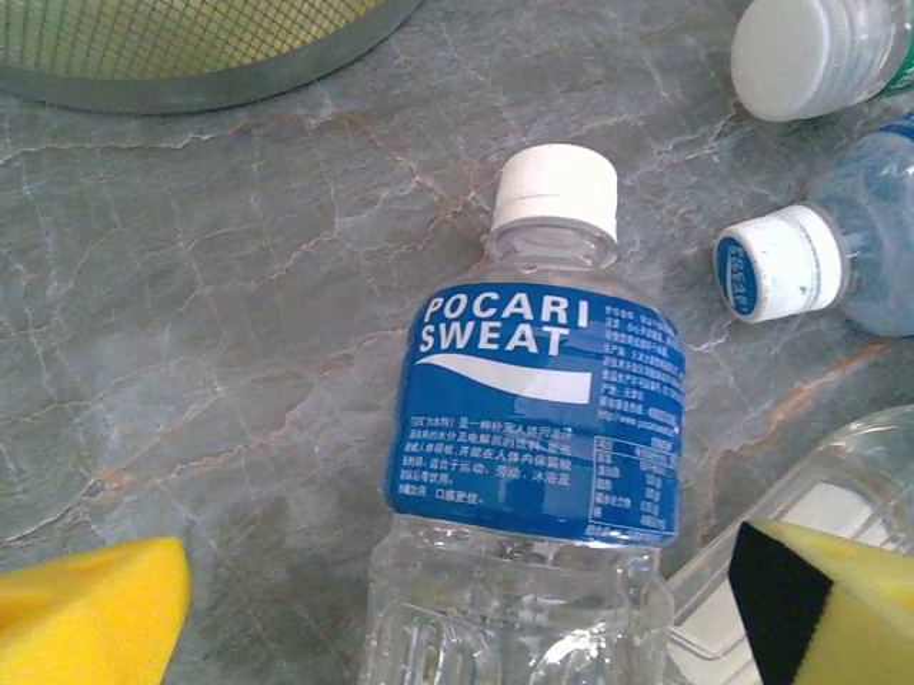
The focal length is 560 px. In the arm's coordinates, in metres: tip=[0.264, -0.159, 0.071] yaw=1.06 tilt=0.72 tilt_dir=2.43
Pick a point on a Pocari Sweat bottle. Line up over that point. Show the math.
Pocari Sweat bottle: pixel (543, 414)
Spot straight below the gripper: (450, 546)
Offset right in the image ≈ 0.016 m
Offset up in the image ≈ 0.023 m
Image right, in the arm's axes = (cos(yaw), sin(yaw)) = (cos(1.06), sin(1.06)) = (0.489, 0.872)
Image up, in the arm's axes = (-sin(yaw), cos(yaw)) = (-0.872, 0.489)
Move = offset right × image right + offset up × image up = 0.016 × (0.489, 0.872) + 0.023 × (-0.872, 0.489) = (-0.012, 0.025) m
Target = tip + move = (0.264, -0.159) + (-0.012, 0.025) = (0.252, -0.134) m
Length of the move = √((-0.012)² + 0.025²) = 0.028 m
Lined up to begin with (within 0.02 m)? 0.028 ≥ 0.02, so no
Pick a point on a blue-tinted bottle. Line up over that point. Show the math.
Blue-tinted bottle: pixel (857, 230)
Spot straight below the gripper: (450, 546)
Offset right in the image ≈ 0.116 m
Offset up in the image ≈ 0.077 m
Image right, in the arm's axes = (cos(yaw), sin(yaw)) = (cos(1.06), sin(1.06)) = (0.489, 0.872)
Image up, in the arm's axes = (-sin(yaw), cos(yaw)) = (-0.872, 0.489)
Move = offset right × image right + offset up × image up = 0.116 × (0.489, 0.872) + 0.077 × (-0.872, 0.489) = (-0.010, 0.139) m
Target = tip + move = (0.264, -0.159) + (-0.010, 0.139) = (0.254, -0.020) m
Length of the move = √((-0.010)² + 0.139²) = 0.139 m
Lined up to begin with (within 0.02 m)? 0.139 ≥ 0.02, so no
